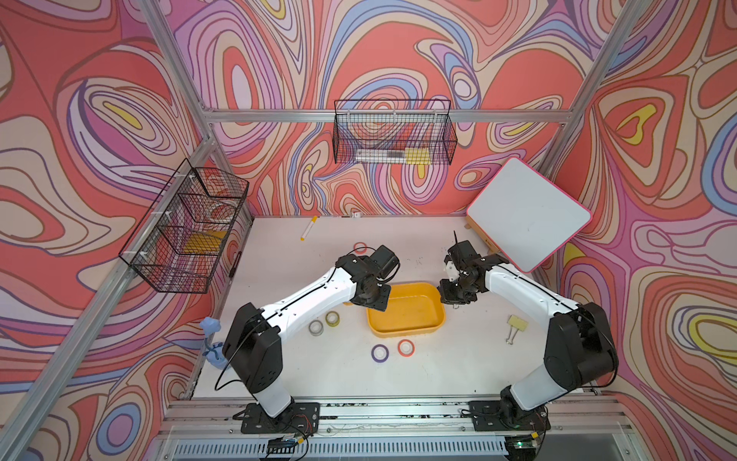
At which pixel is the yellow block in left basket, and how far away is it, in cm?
(202, 241), 72.4 cm
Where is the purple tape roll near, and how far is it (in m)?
(379, 353), 0.857 m
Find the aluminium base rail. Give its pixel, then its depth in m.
(438, 427), 0.741 m
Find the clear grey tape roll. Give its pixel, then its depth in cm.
(315, 327), 90.7 cm
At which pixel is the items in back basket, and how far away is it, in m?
(364, 155), 0.833 m
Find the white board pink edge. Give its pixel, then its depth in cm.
(530, 222), 97.8 cm
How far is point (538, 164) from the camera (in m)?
1.068
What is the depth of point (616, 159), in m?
0.763
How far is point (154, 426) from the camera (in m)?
0.713
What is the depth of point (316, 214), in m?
1.240
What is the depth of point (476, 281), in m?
0.664
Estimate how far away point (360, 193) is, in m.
1.180
